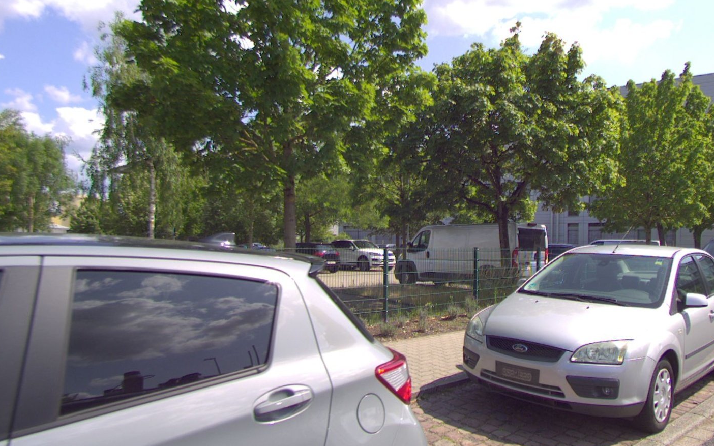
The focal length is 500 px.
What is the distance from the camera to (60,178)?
36307 mm

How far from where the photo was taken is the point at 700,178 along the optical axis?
19.3 metres

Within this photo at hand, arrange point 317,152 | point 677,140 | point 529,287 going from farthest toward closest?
1. point 677,140
2. point 317,152
3. point 529,287

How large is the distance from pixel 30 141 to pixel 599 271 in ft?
122

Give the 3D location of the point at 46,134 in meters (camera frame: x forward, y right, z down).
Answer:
(37.89, -21.90, -6.01)

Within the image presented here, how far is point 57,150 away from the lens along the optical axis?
1374 inches

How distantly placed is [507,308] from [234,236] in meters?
3.02

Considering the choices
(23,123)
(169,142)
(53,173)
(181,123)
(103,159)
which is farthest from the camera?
(23,123)

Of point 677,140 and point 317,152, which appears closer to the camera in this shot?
point 317,152

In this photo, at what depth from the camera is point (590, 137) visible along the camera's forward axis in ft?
40.8

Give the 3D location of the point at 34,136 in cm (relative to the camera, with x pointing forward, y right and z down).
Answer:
(3416, -2051, -527)

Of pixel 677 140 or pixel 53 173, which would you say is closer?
pixel 677 140

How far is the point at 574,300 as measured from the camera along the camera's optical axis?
4.52m

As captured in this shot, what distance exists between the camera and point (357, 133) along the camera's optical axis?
8.16 meters

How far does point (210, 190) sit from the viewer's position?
7.51 m

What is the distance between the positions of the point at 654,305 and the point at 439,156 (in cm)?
800

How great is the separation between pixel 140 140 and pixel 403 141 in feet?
20.9

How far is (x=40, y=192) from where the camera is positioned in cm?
3870

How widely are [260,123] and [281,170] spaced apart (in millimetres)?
906

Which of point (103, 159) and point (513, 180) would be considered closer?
point (513, 180)

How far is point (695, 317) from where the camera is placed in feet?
14.0

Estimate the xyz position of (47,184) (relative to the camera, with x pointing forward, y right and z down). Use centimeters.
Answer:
(3513, -2034, -240)

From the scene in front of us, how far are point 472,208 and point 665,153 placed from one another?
354 inches
